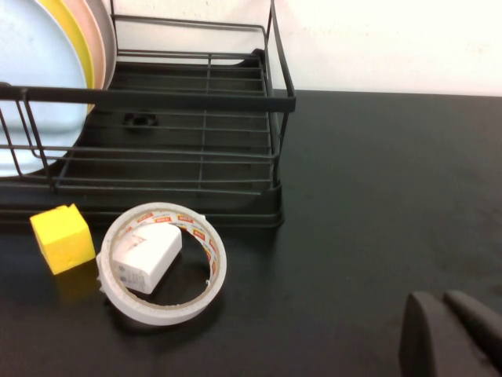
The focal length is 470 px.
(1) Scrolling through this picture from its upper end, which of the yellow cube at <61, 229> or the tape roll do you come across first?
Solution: The yellow cube.
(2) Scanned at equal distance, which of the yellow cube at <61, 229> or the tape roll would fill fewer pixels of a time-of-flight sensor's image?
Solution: The yellow cube.
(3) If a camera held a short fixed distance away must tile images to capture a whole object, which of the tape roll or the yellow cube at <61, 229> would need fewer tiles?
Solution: The yellow cube.
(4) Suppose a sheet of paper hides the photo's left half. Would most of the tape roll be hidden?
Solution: Yes.
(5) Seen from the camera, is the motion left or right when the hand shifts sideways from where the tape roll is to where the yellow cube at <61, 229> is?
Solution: Left.
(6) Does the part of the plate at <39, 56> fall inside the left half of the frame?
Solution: Yes.
